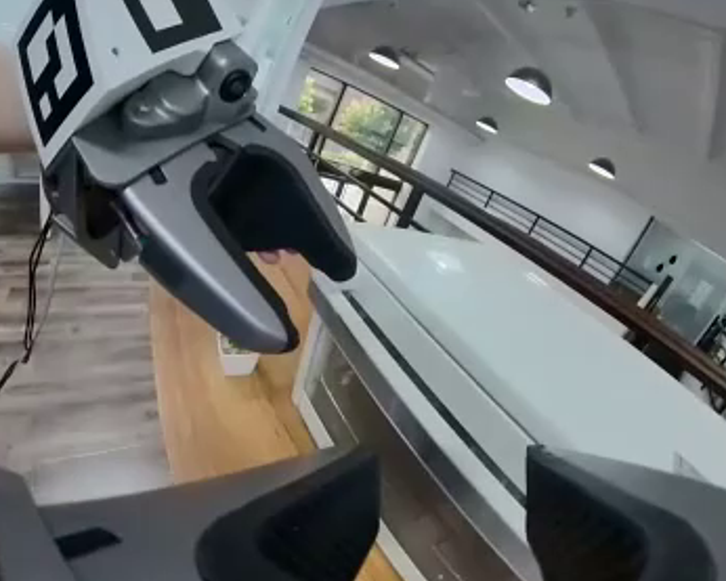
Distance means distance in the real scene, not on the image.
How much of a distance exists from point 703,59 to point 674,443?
165.71 inches

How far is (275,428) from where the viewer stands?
0.386m

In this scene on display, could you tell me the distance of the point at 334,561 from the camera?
0.246ft

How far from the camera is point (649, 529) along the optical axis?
1.17 inches

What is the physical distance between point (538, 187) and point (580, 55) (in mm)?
2621

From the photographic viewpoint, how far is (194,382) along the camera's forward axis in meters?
0.408

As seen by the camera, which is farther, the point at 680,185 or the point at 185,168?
the point at 680,185

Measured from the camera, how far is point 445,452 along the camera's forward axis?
13.3 centimetres

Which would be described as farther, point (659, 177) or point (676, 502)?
point (659, 177)

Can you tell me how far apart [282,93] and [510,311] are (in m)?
3.279

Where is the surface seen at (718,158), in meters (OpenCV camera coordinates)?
(4.851, -2.014, 2.510)

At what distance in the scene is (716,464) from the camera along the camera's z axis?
116 millimetres

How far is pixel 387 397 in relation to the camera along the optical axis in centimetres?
16.8

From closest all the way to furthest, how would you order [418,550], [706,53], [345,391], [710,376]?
[418,550]
[345,391]
[710,376]
[706,53]

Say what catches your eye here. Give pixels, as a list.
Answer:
- glass door [441,483]

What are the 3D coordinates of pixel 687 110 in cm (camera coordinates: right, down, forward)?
(380.6, -236.4, 229.5)

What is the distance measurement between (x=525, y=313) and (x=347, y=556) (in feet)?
0.753

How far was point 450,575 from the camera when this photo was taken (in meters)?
0.211
